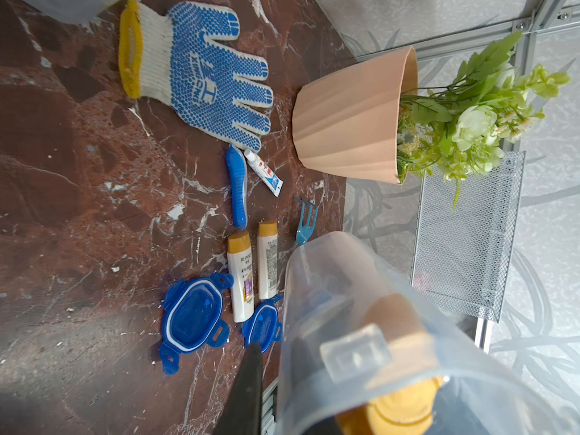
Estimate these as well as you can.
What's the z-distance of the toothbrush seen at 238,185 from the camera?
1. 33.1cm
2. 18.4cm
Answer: 1. 33.1cm
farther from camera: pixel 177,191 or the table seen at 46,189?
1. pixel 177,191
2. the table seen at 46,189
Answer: 1. pixel 177,191
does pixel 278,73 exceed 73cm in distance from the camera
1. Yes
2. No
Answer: 2. No
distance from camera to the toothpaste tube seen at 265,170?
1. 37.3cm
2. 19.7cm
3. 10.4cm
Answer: 1. 37.3cm
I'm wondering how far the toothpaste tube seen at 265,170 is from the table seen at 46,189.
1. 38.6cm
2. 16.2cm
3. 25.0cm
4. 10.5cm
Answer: 3. 25.0cm
